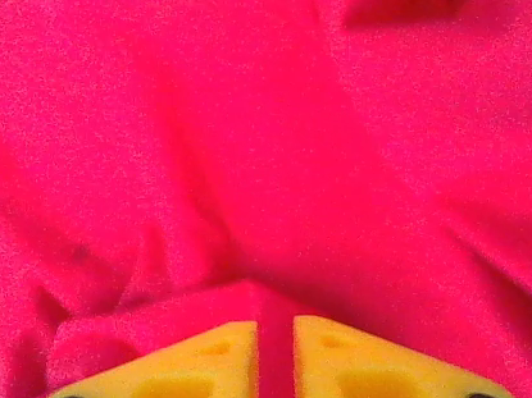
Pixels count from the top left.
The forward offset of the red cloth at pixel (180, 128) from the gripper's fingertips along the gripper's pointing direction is 108 mm.
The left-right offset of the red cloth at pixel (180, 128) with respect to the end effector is 35 mm to the left.
